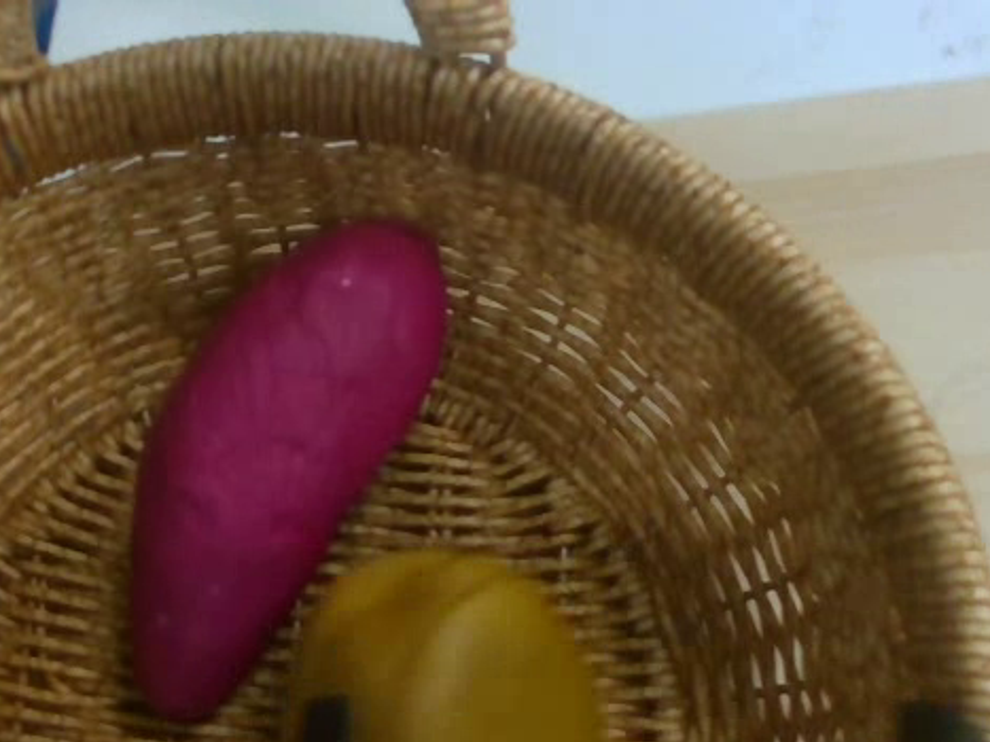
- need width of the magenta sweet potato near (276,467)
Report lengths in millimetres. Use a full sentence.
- The magenta sweet potato near (276,467) is approximately 44 millimetres in width.
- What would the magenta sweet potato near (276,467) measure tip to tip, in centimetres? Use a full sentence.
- The longest measurement of the magenta sweet potato near (276,467) is around 10.4 centimetres.
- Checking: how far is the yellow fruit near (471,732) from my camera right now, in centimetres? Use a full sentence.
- The distance from the camera to the yellow fruit near (471,732) is 21.7 centimetres.
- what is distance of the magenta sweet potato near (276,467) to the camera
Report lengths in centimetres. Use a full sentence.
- The z-distance from the camera to the magenta sweet potato near (276,467) is 24.8 centimetres.
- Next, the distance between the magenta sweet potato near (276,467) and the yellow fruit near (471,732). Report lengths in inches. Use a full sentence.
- distance from the magenta sweet potato near (276,467) to the yellow fruit near (471,732) is roughly 2.6 inches
